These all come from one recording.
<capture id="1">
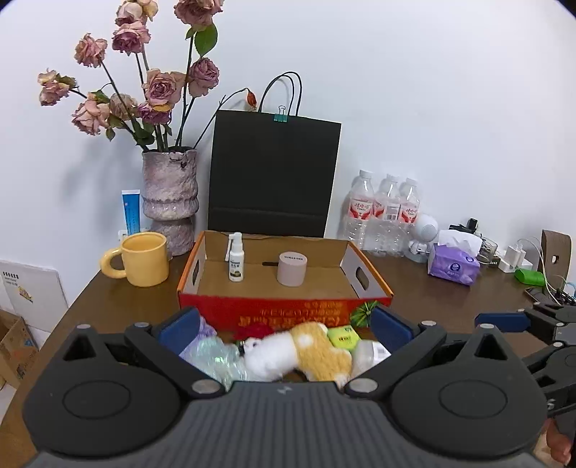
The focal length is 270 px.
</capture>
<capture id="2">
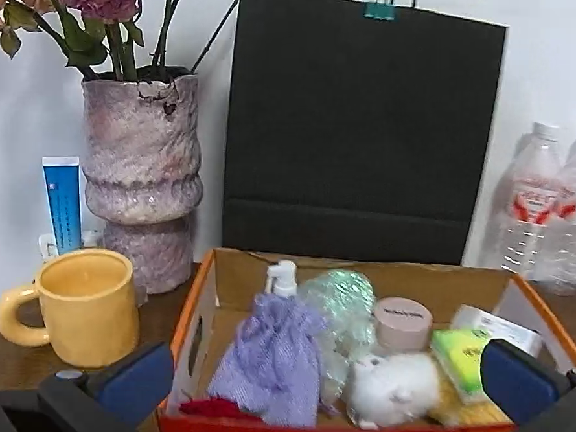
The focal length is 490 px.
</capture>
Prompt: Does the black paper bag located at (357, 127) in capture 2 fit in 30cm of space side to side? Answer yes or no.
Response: yes

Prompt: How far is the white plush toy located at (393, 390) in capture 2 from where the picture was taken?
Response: The depth is 33.5cm.

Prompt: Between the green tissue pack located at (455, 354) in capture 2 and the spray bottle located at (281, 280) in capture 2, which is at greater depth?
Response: Looks like the spray bottle.

